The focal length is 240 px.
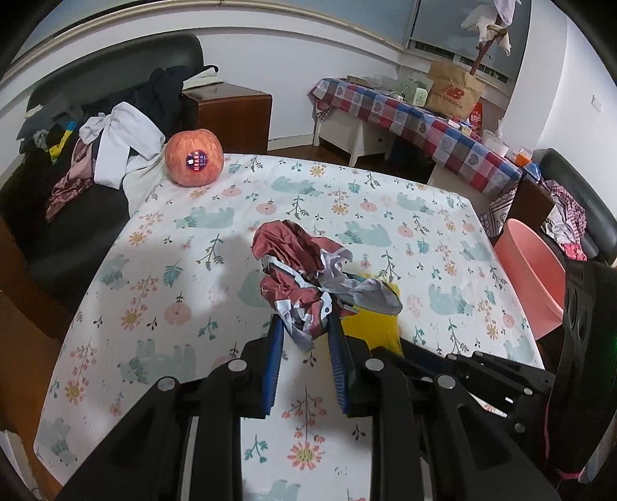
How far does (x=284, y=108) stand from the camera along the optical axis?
128.2 centimetres

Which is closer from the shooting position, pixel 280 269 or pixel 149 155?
pixel 280 269

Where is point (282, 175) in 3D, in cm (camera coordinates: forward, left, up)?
(31.5, 3.4, 12.0)

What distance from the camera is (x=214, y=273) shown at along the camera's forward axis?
0.20 meters

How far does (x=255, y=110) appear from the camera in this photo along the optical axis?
458mm

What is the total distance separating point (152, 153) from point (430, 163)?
70.49 inches

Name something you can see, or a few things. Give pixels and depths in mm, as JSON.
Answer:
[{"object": "crumpled red-and-white wrapper", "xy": [297, 270], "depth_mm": 130}, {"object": "apple", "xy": [195, 158], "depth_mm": 238}]

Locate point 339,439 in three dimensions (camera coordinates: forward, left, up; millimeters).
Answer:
(125, -22, -118)

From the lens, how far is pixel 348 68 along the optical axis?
4.123 ft

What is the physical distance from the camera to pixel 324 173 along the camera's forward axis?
329 millimetres

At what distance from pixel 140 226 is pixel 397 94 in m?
1.57

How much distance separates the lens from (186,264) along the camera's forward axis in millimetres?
200

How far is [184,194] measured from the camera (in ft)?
0.87

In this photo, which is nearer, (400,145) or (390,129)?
(390,129)

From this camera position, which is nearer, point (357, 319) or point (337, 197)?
point (357, 319)

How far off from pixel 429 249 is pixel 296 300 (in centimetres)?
22.5

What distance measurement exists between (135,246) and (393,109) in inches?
51.12

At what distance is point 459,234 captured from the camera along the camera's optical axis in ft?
1.00
